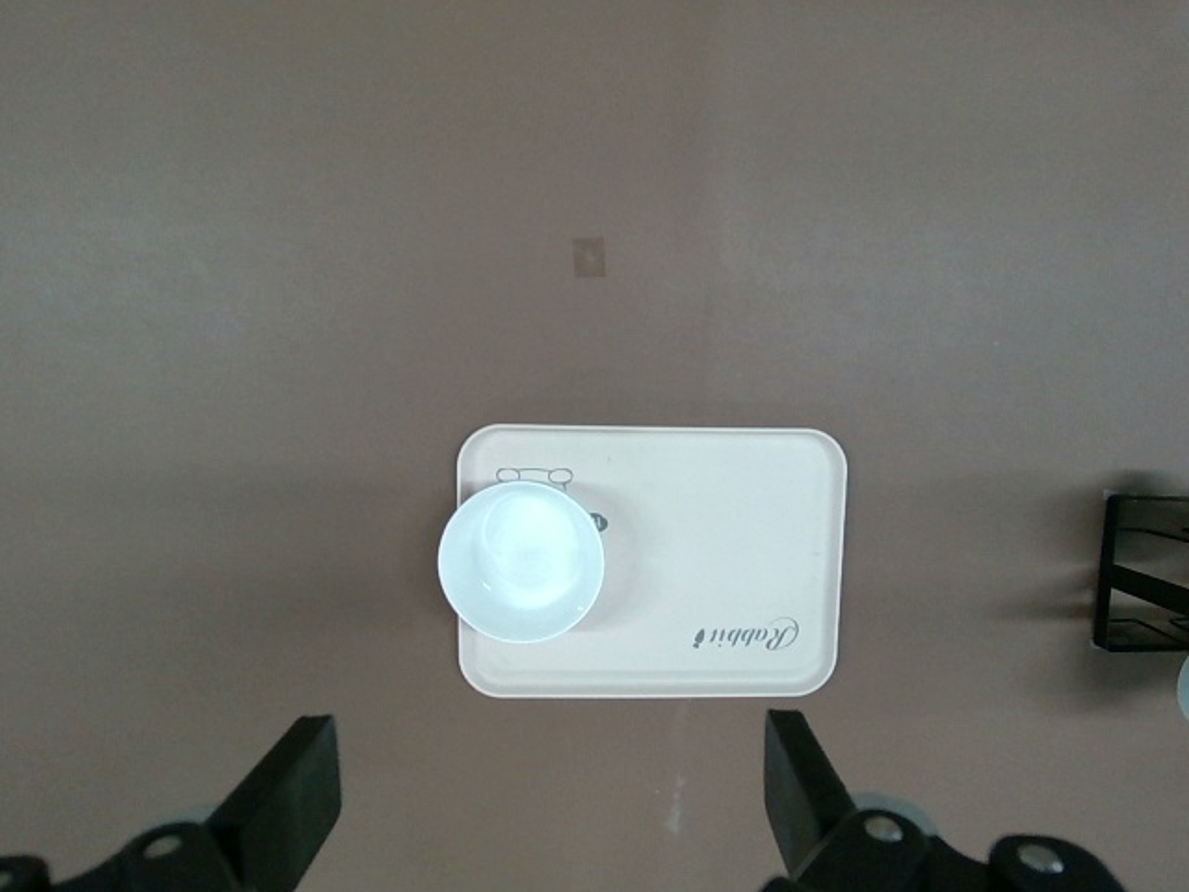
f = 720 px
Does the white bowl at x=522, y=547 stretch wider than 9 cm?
yes
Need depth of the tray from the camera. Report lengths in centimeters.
57.6
